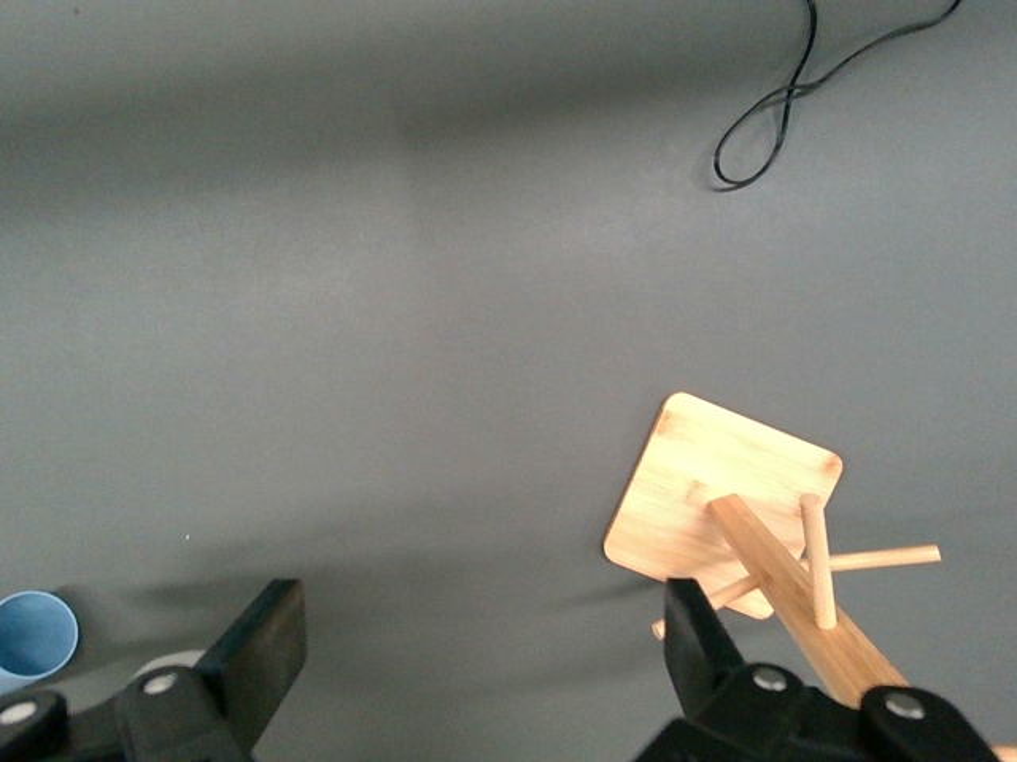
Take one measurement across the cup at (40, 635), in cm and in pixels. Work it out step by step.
Physical size ≈ 8.0 cm
Opposite edges: (40, 591), (40, 681)
Apparent size = 681 - 591 = 90 px
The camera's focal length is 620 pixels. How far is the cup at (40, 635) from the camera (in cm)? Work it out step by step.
Depth = focal length · physical size / apparent size = 620 · 8.0 / 90 = 55.1 cm
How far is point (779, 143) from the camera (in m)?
0.496
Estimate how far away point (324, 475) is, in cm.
55.5
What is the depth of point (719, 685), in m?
0.112
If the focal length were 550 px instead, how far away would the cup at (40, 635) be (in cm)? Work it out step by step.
Depth = focal length · physical size / apparent size = 550 · 8.0 / 90 = 48.9 cm
